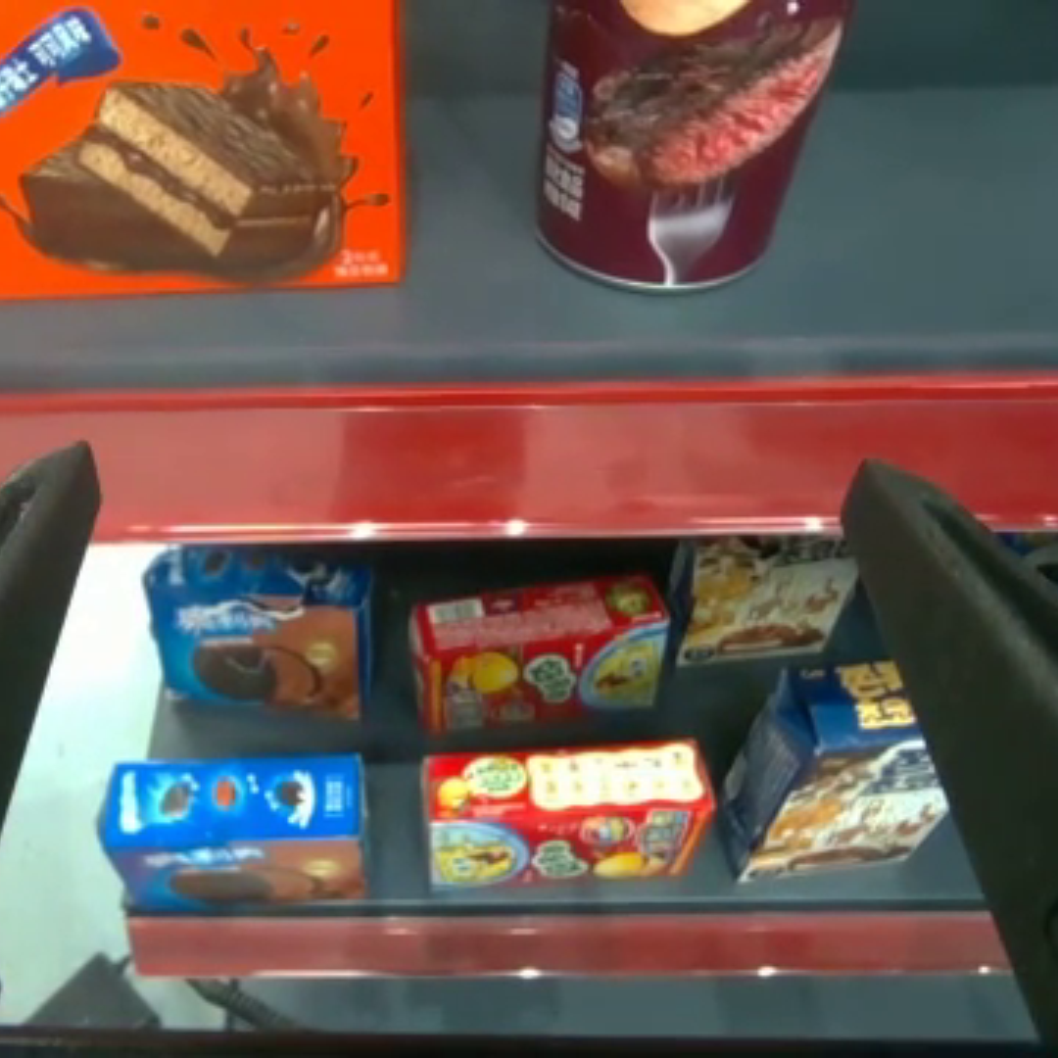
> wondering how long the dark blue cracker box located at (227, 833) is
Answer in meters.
0.131m
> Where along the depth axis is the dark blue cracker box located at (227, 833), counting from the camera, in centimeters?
47.9cm
